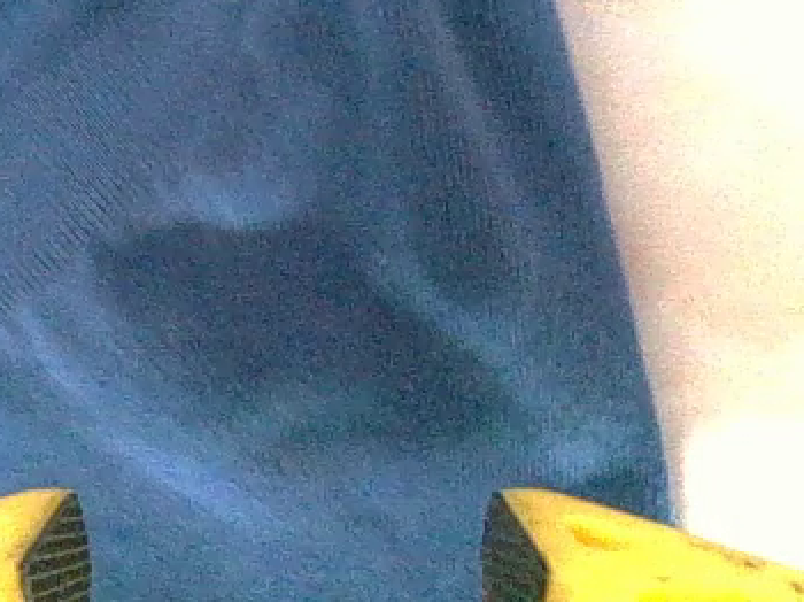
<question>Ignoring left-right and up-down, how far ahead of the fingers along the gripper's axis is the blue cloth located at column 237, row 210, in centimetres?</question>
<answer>approximately 4.4 cm</answer>
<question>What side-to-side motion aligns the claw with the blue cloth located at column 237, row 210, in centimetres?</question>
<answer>left by 0.6 cm</answer>
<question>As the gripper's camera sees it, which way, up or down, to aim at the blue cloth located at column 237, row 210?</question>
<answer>up</answer>
